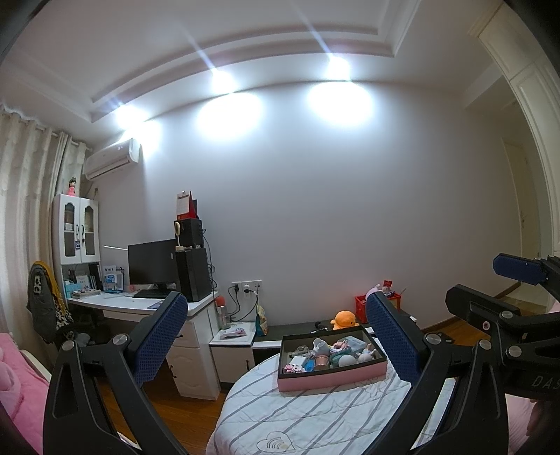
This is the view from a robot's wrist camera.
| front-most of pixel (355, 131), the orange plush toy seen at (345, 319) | the orange plush toy seen at (345, 319) |
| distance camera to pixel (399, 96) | 1.68 m |
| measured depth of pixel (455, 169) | 1.59 m |
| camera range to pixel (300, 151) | 1.71 m |
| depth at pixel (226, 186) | 1.74 m |
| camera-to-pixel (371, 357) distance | 0.47 m |
